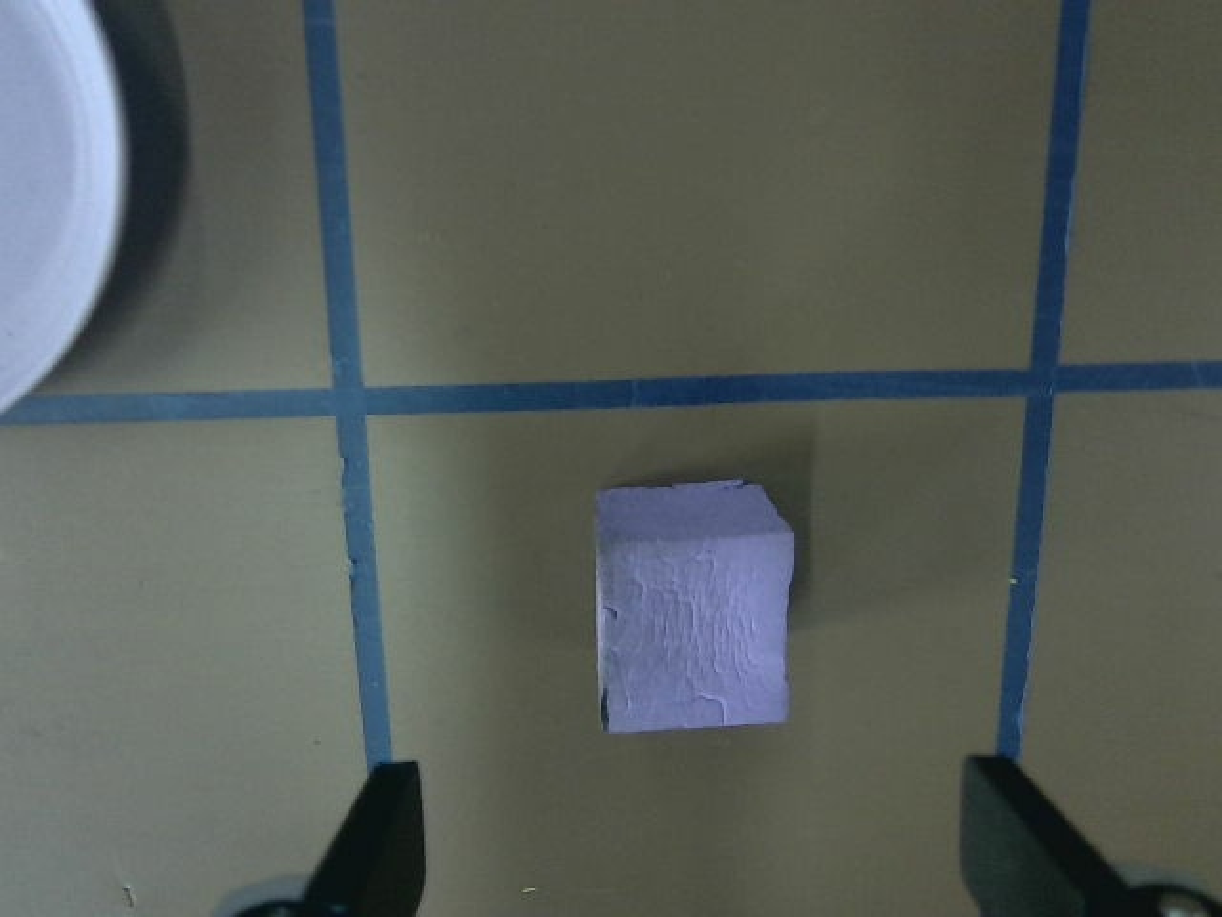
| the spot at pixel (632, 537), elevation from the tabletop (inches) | 2.2 |
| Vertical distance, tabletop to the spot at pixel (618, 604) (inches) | 2.4 |
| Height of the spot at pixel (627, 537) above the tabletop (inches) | 2.2 |
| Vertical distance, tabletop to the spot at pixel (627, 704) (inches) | 2.4 |
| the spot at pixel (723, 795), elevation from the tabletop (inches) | 0.0 |
